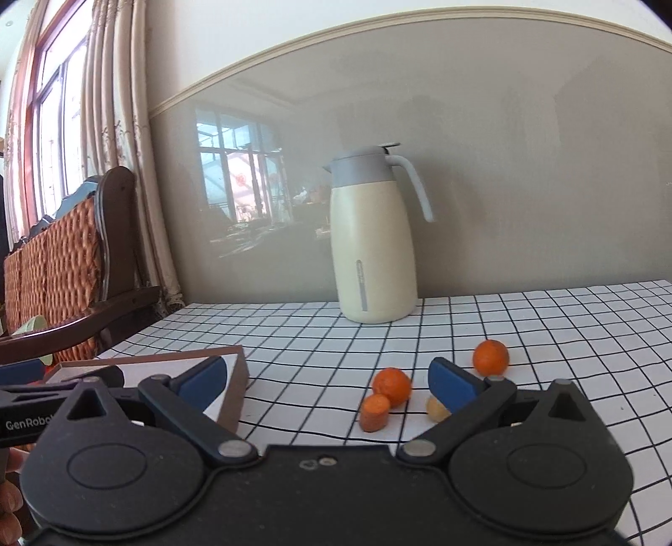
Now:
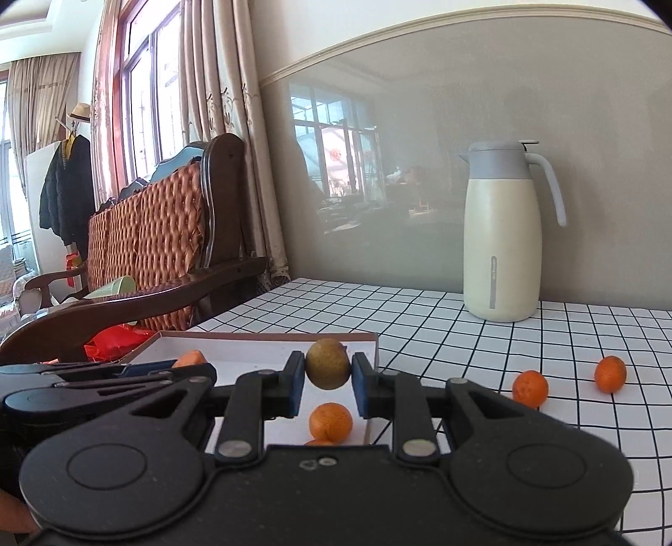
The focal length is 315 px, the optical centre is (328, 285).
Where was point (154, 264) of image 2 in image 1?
[60, 301]
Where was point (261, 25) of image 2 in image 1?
[156, 55]
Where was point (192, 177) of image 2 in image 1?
[88, 212]
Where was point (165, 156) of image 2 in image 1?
[69, 192]
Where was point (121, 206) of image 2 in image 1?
[31, 244]
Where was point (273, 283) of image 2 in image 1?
[169, 311]
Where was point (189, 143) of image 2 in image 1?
[87, 177]
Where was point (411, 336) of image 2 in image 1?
[285, 346]
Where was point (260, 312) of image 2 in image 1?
[152, 339]
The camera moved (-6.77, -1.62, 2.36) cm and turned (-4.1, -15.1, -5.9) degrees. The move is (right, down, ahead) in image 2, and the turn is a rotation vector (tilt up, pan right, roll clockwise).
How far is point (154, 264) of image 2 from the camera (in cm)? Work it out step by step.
Match in image 1: (60, 301)
Lens distortion: too large to triangulate
Estimated depth ~ 86.1 cm
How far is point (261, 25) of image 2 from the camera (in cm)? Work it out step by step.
Match in image 1: (156, 55)
Lens distortion: too large to triangulate
Estimated depth ~ 66.9 cm
